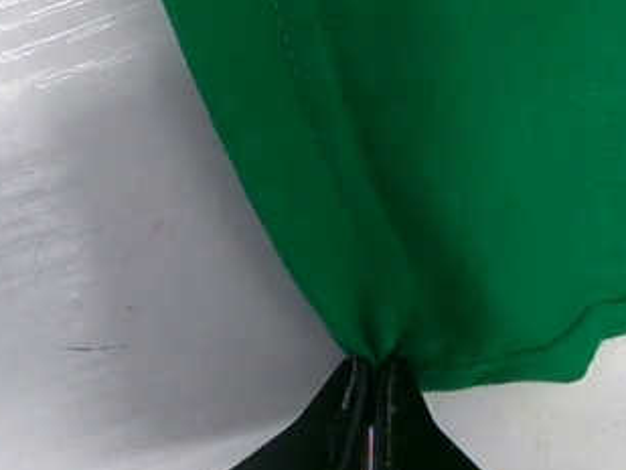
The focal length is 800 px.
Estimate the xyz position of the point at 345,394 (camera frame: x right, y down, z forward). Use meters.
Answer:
(0.005, 0.024, 0.119)

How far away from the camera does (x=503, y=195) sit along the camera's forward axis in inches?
5.36

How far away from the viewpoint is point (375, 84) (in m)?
0.126

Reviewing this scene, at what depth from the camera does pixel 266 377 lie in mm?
146

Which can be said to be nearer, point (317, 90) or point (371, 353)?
point (317, 90)

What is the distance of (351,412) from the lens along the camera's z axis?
0.363 ft

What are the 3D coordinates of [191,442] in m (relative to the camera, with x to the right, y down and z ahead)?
(-0.023, 0.039, 0.150)

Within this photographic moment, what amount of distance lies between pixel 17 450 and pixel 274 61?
8.3 cm

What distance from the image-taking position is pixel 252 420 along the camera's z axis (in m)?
0.150

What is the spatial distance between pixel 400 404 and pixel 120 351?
0.173 feet

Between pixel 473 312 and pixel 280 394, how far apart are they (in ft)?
0.128

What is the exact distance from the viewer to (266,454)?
96 mm

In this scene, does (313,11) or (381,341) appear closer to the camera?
(313,11)

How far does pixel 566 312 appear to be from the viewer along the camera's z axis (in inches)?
5.90

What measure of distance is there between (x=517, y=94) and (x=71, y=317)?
0.082 metres

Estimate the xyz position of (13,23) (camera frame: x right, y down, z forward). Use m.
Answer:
(-0.040, -0.028, 0.113)

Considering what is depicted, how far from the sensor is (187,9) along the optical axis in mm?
116

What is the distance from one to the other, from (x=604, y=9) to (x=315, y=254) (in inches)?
2.44

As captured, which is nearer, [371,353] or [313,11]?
[313,11]

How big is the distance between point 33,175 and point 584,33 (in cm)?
8.8

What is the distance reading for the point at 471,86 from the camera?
127mm
